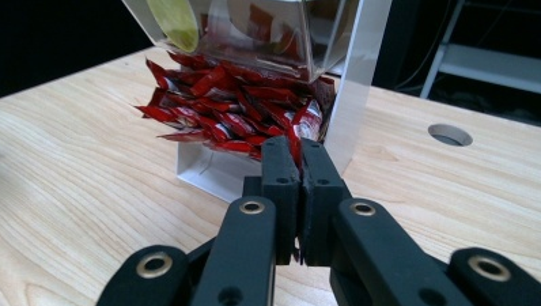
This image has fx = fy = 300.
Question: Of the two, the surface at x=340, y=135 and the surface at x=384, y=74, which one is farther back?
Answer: the surface at x=384, y=74

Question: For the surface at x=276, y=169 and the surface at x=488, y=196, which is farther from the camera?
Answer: the surface at x=488, y=196

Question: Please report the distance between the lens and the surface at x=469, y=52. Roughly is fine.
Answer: approximately 1.56 metres

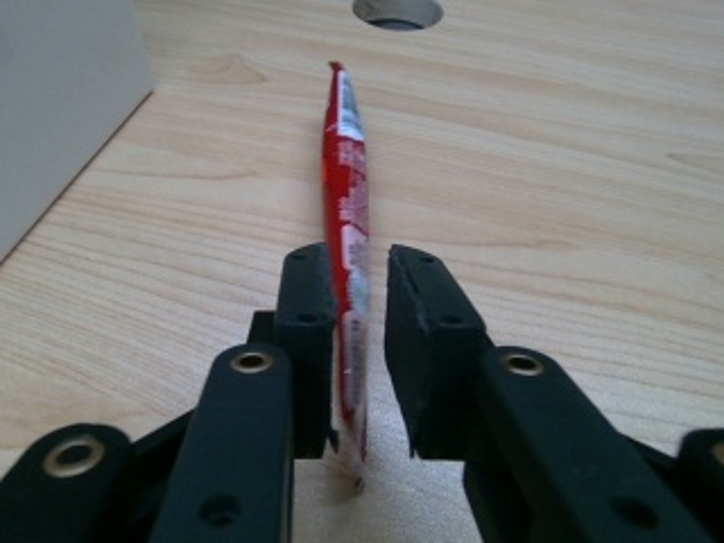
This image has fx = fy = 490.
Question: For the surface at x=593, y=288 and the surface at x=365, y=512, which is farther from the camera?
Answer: the surface at x=593, y=288

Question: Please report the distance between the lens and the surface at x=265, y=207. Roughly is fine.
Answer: approximately 0.17 metres

